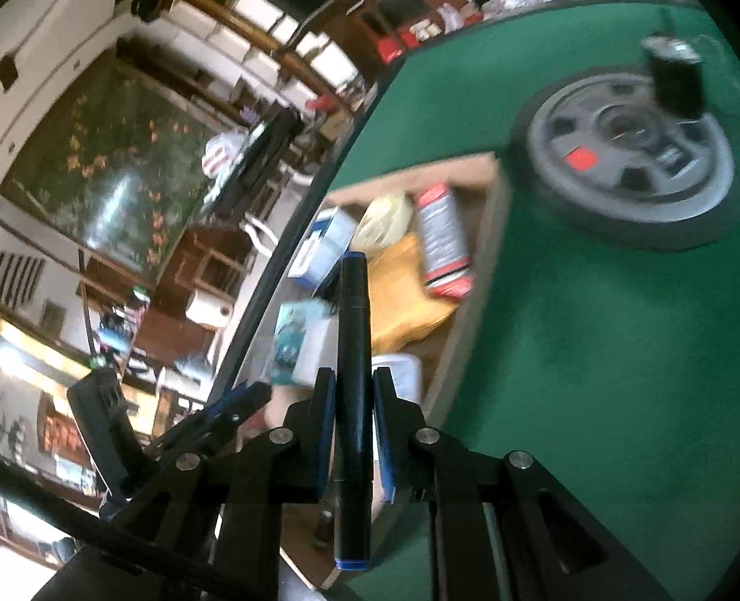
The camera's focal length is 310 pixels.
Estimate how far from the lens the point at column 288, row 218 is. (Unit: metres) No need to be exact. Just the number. 2.3
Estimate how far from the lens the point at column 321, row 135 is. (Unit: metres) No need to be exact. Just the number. 2.3
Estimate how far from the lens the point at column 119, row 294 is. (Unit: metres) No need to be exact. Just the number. 2.0
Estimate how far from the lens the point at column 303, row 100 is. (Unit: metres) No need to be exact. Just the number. 2.4
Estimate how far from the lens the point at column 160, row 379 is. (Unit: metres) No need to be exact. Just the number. 2.1
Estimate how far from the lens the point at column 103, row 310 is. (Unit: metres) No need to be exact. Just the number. 1.9
